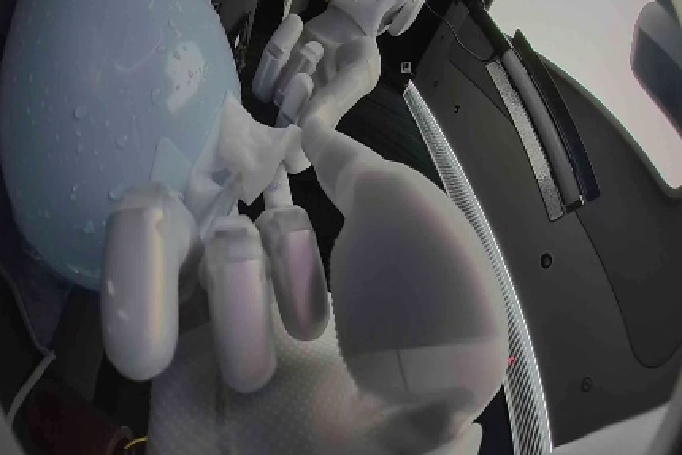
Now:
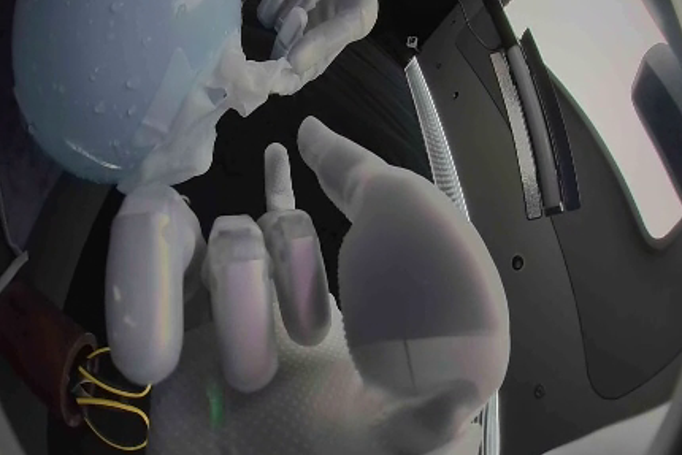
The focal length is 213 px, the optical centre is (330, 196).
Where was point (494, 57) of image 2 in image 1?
[489, 67]
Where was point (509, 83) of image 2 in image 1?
[510, 89]
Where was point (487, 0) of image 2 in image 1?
[473, 12]
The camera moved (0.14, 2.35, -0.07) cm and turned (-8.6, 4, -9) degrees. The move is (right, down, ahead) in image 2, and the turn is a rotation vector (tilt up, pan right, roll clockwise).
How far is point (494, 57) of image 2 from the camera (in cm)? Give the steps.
Same point in image 1: (489, 67)
Lens distortion: too large to triangulate
Estimated depth ≈ 42.2 cm
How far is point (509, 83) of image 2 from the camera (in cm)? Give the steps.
Same point in image 1: (510, 89)
Lens distortion: too large to triangulate
Estimated depth ≈ 40.0 cm
